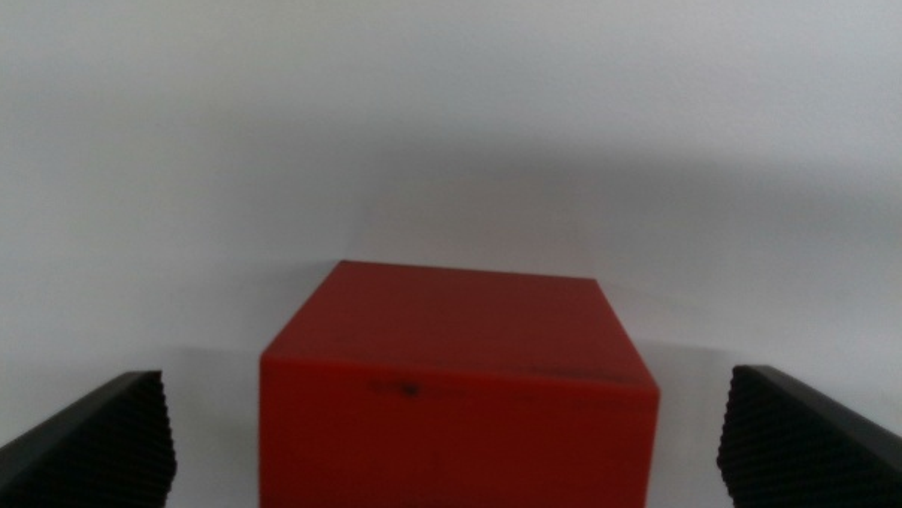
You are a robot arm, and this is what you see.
fingertips → the red cube = 3.0 centimeters
